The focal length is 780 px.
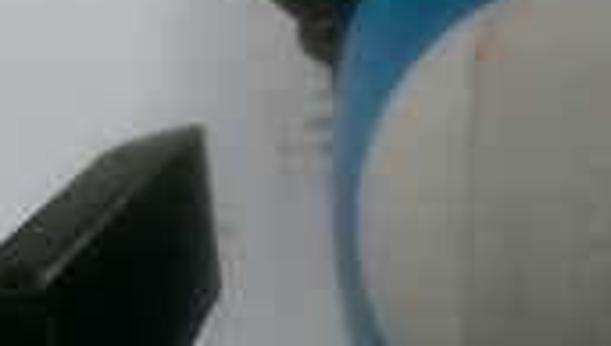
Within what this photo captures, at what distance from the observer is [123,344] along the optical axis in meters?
0.084

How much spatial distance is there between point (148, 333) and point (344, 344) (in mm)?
265

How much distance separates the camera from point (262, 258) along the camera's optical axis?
35.5 cm

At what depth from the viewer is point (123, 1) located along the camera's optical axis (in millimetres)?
370

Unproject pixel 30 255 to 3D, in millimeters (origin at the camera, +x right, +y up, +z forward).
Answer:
(-25, -7, 76)

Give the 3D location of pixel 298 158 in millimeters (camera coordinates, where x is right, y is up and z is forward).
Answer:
(-2, 7, 351)

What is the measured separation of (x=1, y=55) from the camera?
385 millimetres

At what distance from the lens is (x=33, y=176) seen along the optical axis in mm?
381

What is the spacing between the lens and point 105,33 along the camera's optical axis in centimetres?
37.2

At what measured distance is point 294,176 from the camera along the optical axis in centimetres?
35.1

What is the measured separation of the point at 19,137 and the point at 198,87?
3.46 inches

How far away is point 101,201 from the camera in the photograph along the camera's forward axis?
3.31 inches

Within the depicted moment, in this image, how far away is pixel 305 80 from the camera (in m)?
0.349

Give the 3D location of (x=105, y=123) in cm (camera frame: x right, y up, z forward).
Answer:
(-8.9, 2.3, 37.2)
